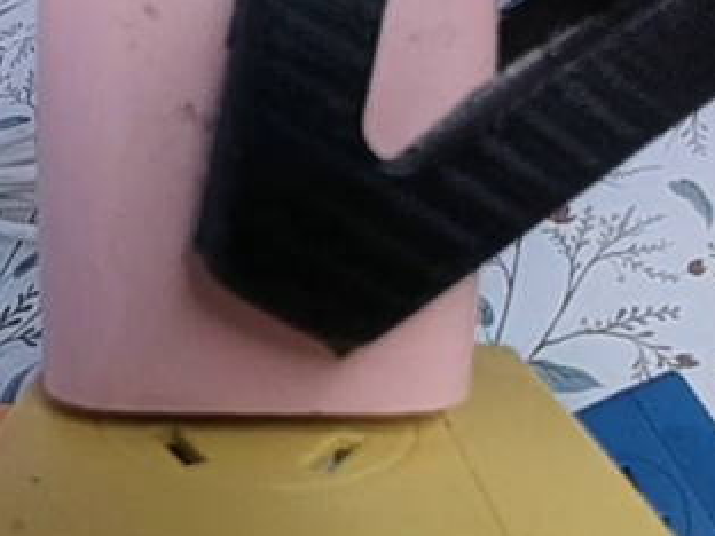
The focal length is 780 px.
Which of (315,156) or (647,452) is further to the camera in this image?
(647,452)

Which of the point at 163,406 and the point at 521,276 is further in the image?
the point at 521,276

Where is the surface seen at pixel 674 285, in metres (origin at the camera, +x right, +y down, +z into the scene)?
(0.116, 0.005, 0.271)

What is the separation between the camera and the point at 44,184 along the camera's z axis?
6.3 centimetres

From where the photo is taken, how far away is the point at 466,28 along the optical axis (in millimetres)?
63

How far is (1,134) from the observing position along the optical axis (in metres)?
0.366

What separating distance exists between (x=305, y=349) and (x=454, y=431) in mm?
17

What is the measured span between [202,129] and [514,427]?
0.131 ft

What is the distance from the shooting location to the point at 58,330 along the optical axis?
65 mm

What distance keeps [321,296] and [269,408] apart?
12 millimetres

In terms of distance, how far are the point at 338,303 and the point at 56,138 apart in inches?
1.07

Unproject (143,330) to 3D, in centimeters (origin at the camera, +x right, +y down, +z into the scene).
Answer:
(-1.8, 0.5, 6.3)

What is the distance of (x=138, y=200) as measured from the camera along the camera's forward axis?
2.41 inches

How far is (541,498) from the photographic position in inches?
2.38

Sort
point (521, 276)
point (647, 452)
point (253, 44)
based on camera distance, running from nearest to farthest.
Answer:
point (253, 44) → point (647, 452) → point (521, 276)

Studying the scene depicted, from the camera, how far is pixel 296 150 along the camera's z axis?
0.184 feet

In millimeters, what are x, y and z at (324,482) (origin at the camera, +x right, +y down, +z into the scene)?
(-3, 17, 60)

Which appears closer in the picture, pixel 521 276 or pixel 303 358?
pixel 303 358

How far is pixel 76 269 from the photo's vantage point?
0.063 meters

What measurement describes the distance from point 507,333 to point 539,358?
0.58 inches

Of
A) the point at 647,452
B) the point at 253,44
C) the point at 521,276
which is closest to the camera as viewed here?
the point at 253,44

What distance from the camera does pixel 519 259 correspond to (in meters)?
0.283

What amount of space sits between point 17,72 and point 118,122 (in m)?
0.397
